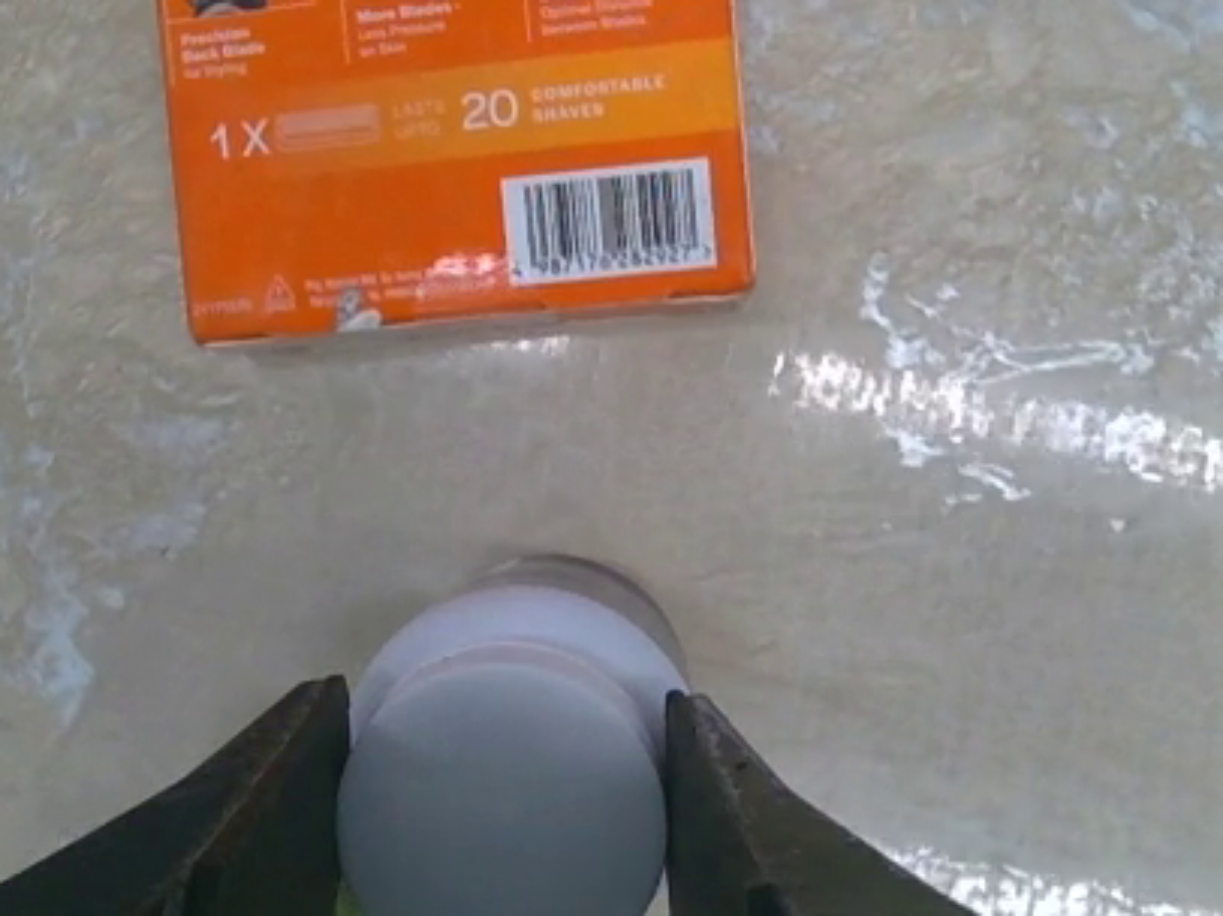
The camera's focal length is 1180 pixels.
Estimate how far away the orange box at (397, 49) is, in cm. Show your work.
True size ≈ 9.7 cm
Edge pixels: (168, 67), (733, 25)
Apparent size = √((733 − 168)² + (67 − 25)²) = 567 px
Depth = focal length × true size / apparent size = 1180 × 9.7 / 567 = 20.2 cm
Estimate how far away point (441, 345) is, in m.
0.226
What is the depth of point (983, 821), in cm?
22.4
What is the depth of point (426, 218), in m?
0.200
